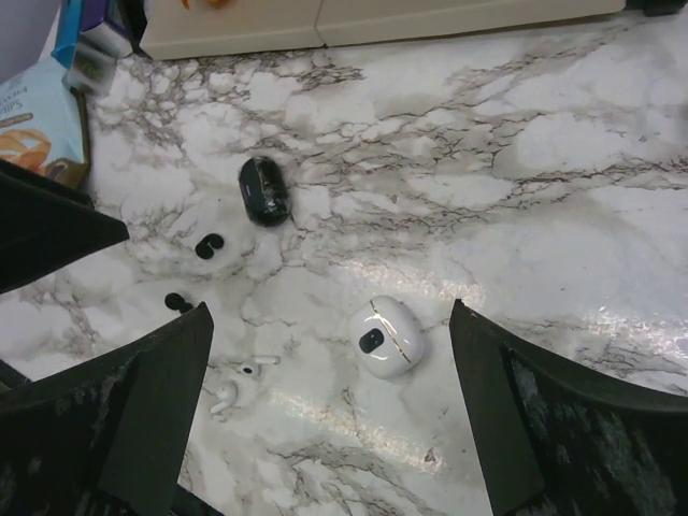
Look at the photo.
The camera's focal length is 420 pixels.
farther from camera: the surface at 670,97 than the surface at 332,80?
Nope.
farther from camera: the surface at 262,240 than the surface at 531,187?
Yep.
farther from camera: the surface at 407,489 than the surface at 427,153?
Nope.
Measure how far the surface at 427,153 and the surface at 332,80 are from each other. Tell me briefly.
0.121 m or so.
